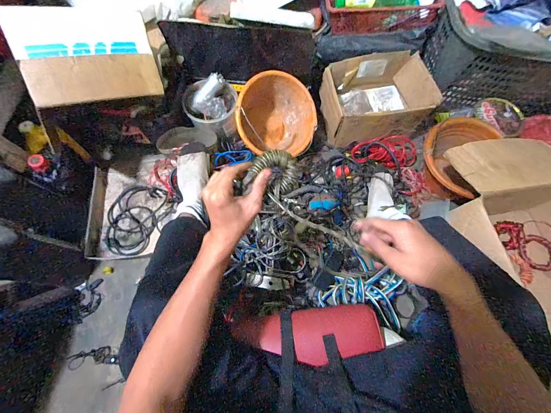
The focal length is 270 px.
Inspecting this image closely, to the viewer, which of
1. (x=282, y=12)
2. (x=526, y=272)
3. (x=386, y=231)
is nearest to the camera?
(x=386, y=231)

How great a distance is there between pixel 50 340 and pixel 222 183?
75.2cm

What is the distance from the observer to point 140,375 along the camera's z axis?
32.4 centimetres

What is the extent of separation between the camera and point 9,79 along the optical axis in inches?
26.78

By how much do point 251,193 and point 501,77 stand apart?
0.89m

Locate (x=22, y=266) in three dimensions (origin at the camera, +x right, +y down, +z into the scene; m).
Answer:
(-0.632, 0.150, 0.663)

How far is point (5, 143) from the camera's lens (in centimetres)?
66.9

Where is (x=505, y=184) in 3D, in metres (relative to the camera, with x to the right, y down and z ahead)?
(0.574, -0.054, 0.663)

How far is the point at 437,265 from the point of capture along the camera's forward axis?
1.082 feet

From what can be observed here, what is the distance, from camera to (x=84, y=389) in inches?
29.59

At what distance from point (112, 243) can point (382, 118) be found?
2.954 ft

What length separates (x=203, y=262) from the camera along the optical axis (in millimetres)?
385

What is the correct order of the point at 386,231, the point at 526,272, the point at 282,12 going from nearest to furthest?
the point at 386,231 < the point at 282,12 < the point at 526,272

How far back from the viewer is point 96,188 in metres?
0.86

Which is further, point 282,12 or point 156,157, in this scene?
point 156,157

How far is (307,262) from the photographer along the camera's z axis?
719 mm

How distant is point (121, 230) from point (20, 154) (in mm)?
314

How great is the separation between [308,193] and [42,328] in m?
0.82

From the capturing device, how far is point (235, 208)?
370 millimetres

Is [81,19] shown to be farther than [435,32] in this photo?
No

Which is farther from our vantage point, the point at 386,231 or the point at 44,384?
the point at 44,384

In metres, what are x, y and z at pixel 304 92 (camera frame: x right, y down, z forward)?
(0.090, -0.354, 0.825)

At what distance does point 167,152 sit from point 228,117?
0.721 feet
